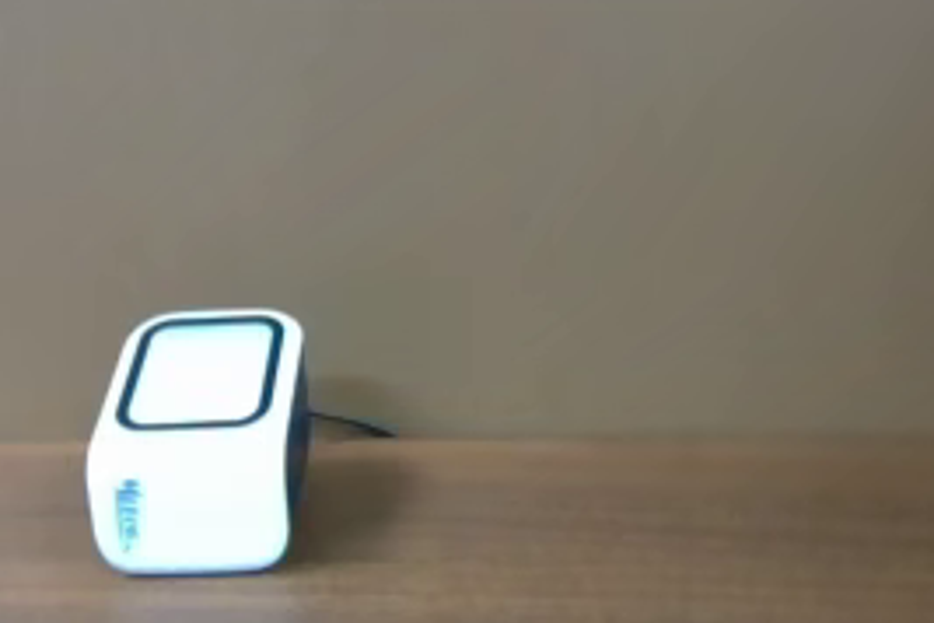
Operator: What distance is the white barcode scanner at [197, 460] from the camera at? Roughly is fine.
Robot: 50 centimeters
Operator: Can the hand, opened 7.3 centimeters, get around the white barcode scanner at [197, 460]? Answer yes or no.
Robot: no
